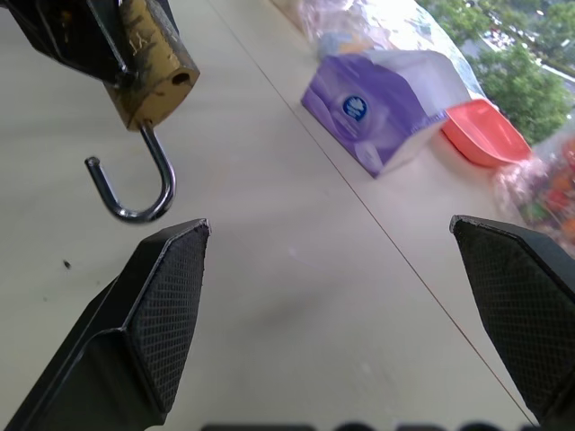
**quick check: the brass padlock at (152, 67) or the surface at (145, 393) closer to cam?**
The surface at (145, 393).

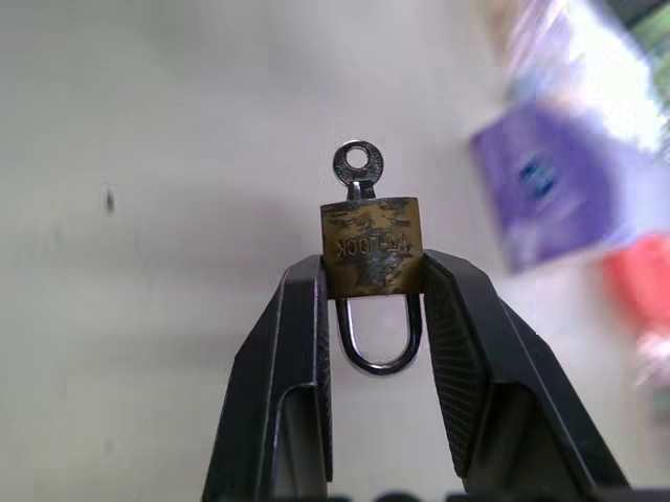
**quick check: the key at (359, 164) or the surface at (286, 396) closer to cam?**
The surface at (286, 396).

